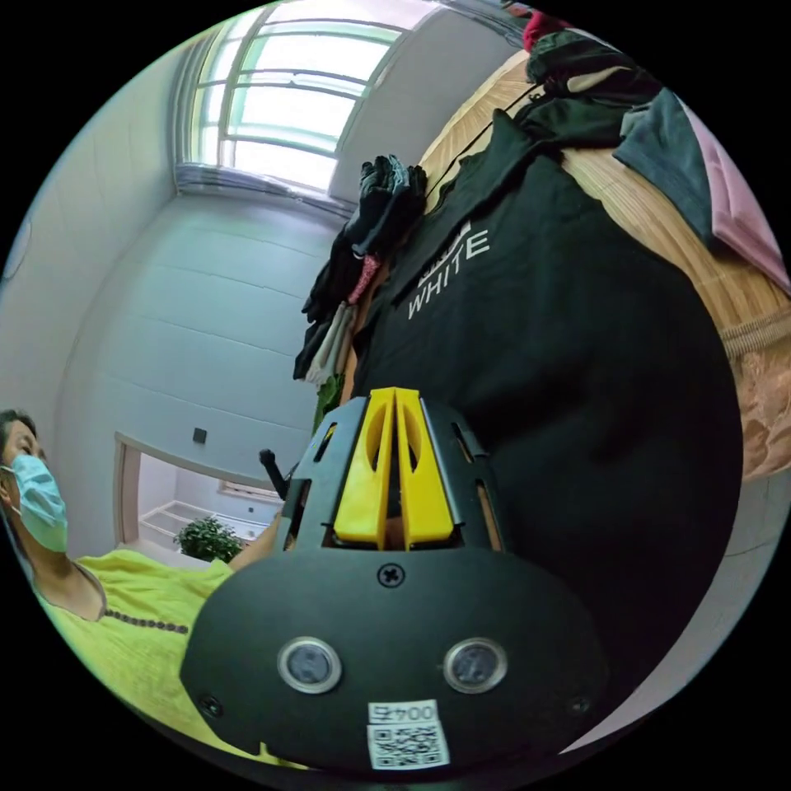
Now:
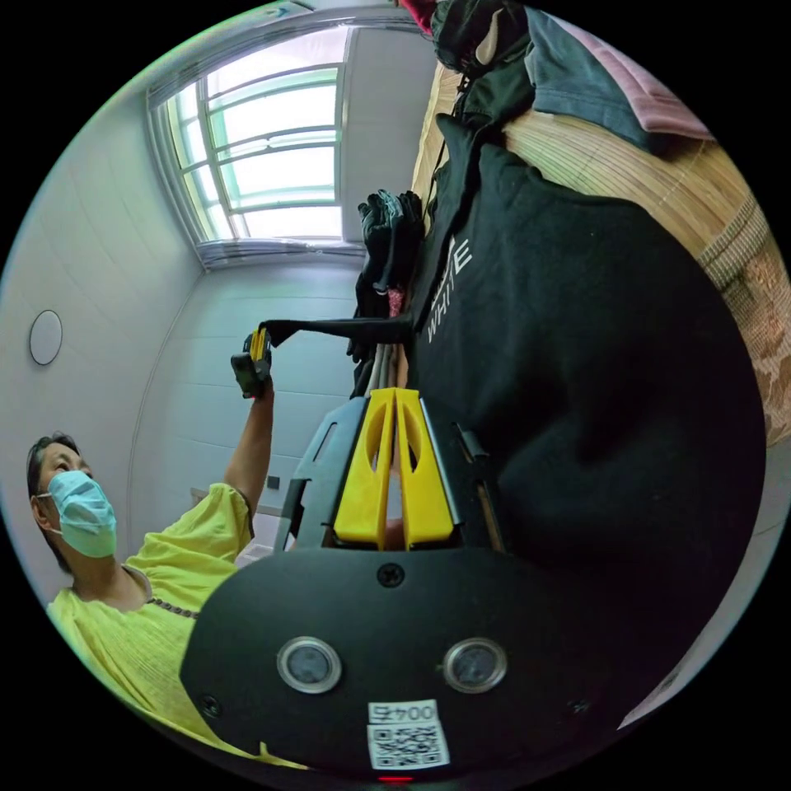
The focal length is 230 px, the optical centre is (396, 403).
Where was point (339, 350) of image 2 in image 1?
[296, 307]
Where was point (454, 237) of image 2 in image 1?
[470, 224]
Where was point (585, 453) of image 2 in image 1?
[596, 460]
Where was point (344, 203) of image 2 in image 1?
[343, 158]
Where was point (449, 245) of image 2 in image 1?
[461, 230]
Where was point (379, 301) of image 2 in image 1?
[352, 265]
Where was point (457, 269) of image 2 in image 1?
[468, 255]
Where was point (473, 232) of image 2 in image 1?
[497, 226]
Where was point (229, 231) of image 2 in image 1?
[214, 157]
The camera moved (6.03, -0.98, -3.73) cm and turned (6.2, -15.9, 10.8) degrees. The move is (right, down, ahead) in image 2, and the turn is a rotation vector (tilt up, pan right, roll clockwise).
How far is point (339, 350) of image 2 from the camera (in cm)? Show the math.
Same point in image 1: (296, 307)
Lens distortion: too large to triangulate
Depth by eye ~ 271.1 cm
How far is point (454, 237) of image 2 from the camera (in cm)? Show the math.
Same point in image 1: (470, 224)
Lens distortion: too large to triangulate
Depth by eye ~ 37.2 cm
